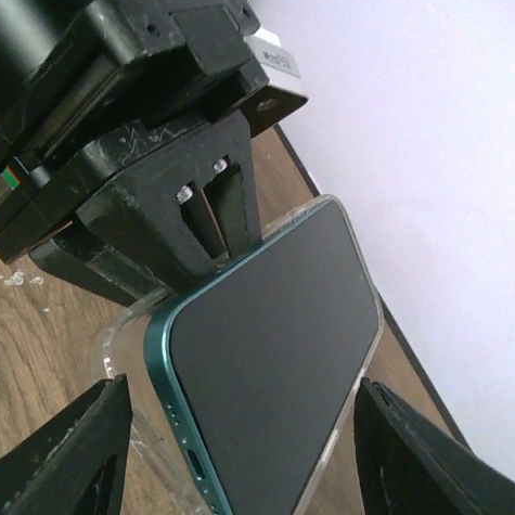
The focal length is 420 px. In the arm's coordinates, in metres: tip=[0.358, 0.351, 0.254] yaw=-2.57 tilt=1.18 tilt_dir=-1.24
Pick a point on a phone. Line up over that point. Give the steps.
Phone: at (258, 357)
Spot straight below the gripper: (230, 419)
Error right in the image: about 0.010 m
Error up in the image: about 0.019 m
Image right, in the arm's axes = (cos(yaw), sin(yaw)) = (cos(-2.57), sin(-2.57)) = (-0.841, -0.541)
Image up, in the arm's axes = (-sin(yaw), cos(yaw)) = (0.541, -0.841)
Move = error right * image right + error up * image up = 0.010 * (-0.841, -0.541) + 0.019 * (0.541, -0.841) = (0.002, -0.021) m
Goal = tip + move = (0.358, 0.351) + (0.002, -0.021) = (0.360, 0.330) m
Length of the move = sqrt(0.002^2 + (-0.021)^2) = 0.021 m
Lined up before moving (within 0.02 m)? 0.021 >= 0.02, so no
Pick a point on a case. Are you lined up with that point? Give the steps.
Case: at (118, 347)
Spot straight below the gripper: (230, 419)
Error right in the image: about -0.027 m
Error up in the image: about 0.016 m
Image right, in the arm's axes = (cos(yaw), sin(yaw)) = (cos(-2.57), sin(-2.57)) = (-0.841, -0.541)
Image up, in the arm's axes = (-sin(yaw), cos(yaw)) = (0.541, -0.841)
Move = error right * image right + error up * image up = -0.027 * (-0.841, -0.541) + 0.016 * (0.541, -0.841) = (0.031, 0.001) m
Goal = tip + move = (0.358, 0.351) + (0.031, 0.001) = (0.389, 0.352) m
Length of the move = sqrt(0.031^2 + 0.001^2) = 0.031 m
Lined up (within 0.02 m)? 0.031 >= 0.02, so no
